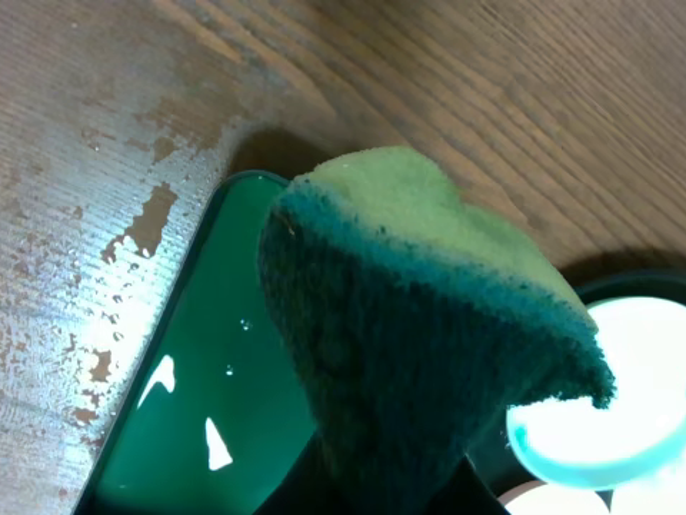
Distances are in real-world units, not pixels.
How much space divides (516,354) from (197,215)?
25.6 centimetres

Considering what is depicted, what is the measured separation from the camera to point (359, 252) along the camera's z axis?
6.4cm

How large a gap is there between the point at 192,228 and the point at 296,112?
9.5 cm

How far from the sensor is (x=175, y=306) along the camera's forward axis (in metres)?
0.301

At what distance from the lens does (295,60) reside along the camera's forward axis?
273 mm

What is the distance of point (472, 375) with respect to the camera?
0.063m

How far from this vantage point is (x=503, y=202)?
0.328 metres

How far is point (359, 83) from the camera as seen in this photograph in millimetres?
284

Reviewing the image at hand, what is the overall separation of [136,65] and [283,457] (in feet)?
0.909

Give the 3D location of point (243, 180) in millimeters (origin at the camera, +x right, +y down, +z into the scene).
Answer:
(-59, -46, 285)

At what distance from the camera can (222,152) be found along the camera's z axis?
0.281 m

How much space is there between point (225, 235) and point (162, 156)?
57 millimetres

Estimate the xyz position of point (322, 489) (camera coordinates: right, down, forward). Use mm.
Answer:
(-3, 30, 60)

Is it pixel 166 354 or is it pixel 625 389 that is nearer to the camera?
pixel 166 354

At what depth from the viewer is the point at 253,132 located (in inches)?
11.07

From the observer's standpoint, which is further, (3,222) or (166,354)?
(166,354)

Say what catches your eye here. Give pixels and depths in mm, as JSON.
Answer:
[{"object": "green sponge", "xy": [420, 344], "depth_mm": 63}]

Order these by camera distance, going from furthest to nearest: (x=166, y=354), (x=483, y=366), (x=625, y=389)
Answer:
(x=625, y=389), (x=166, y=354), (x=483, y=366)
